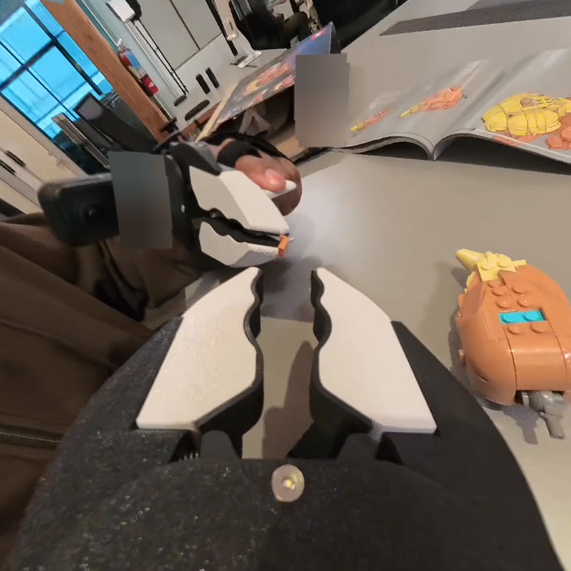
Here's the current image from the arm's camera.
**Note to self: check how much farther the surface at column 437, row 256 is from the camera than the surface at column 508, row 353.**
~102 mm.

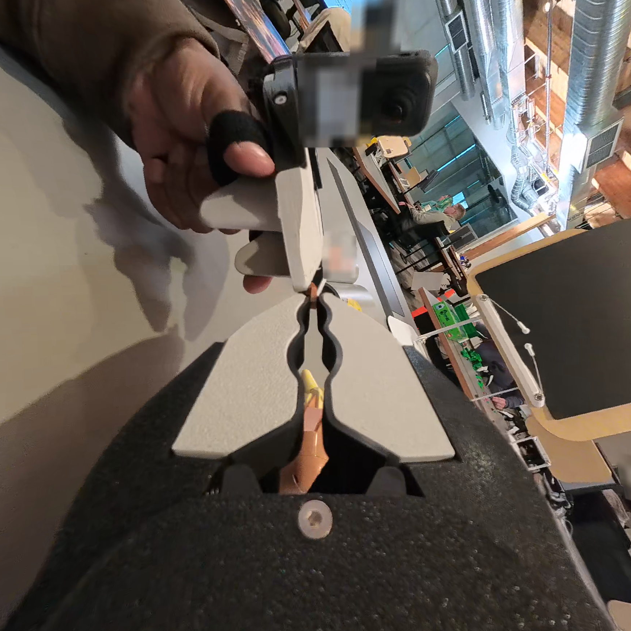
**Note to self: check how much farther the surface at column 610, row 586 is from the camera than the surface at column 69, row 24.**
~1472 mm.

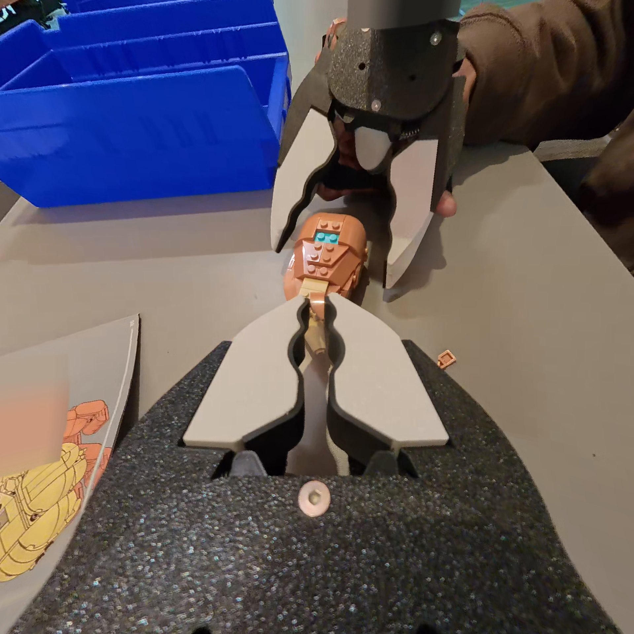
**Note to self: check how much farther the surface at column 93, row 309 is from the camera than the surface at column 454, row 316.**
~29 mm.

